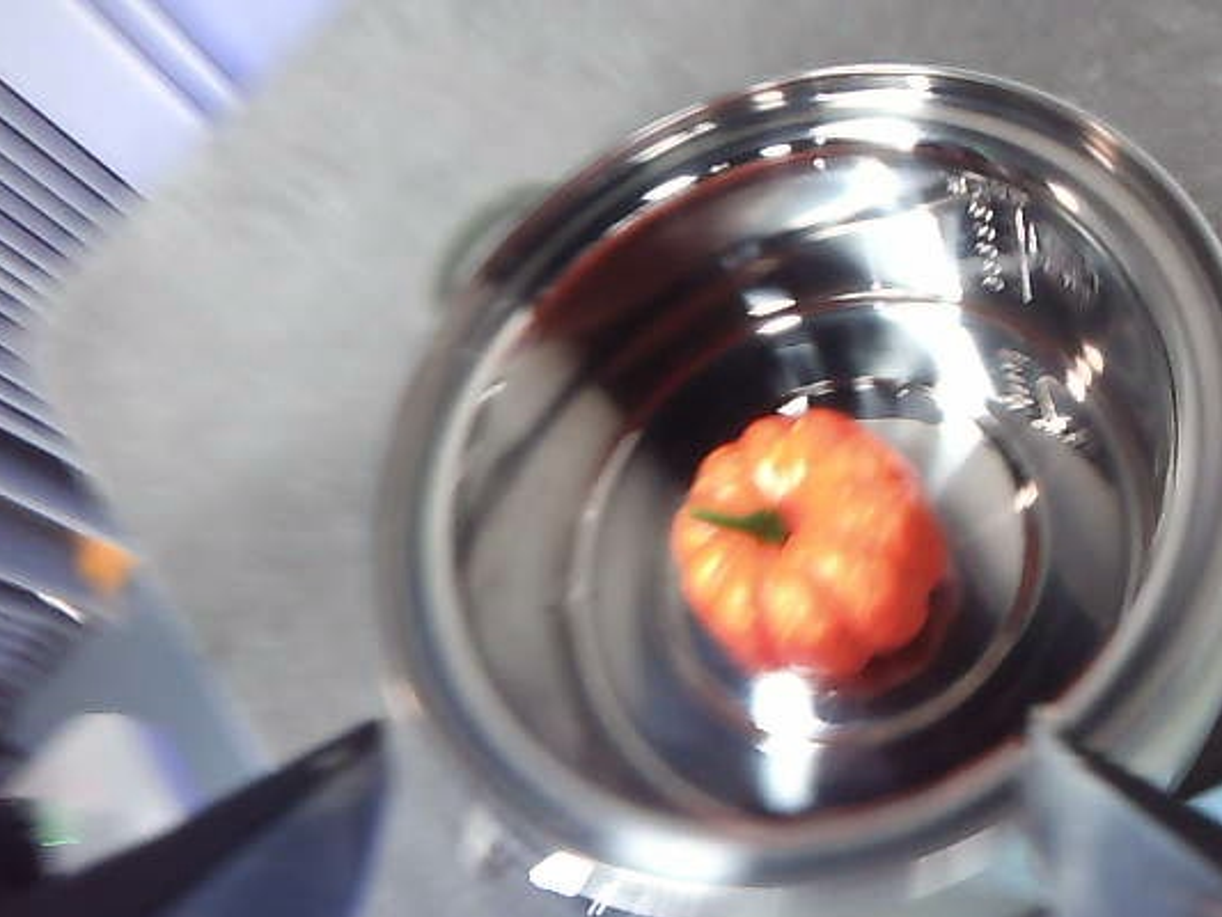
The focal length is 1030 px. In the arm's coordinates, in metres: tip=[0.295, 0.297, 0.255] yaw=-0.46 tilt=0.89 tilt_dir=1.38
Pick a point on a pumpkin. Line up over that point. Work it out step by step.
Pumpkin: at (812, 544)
Spot straight below the gripper: (858, 885)
Gap right in the image ≈ -0.010 m
Gap up in the image ≈ 0.095 m
Image right, in the arm's axes = (cos(yaw), sin(yaw)) = (cos(-0.46), sin(-0.46)) = (0.896, -0.444)
Image up, in the arm's axes = (-sin(yaw), cos(yaw)) = (0.444, 0.896)
Move = gap right × image right + gap up × image up = -0.010 × (0.896, -0.444) + 0.095 × (0.444, 0.896) = (0.033, 0.090) m
Target = tip + move = (0.295, 0.297) + (0.033, 0.090) = (0.328, 0.387) m
Distance to move = √(0.033² + 0.090²) = 0.096 m
Lined up before the move (within 0.02 m)? 0.096 ≥ 0.02, so no
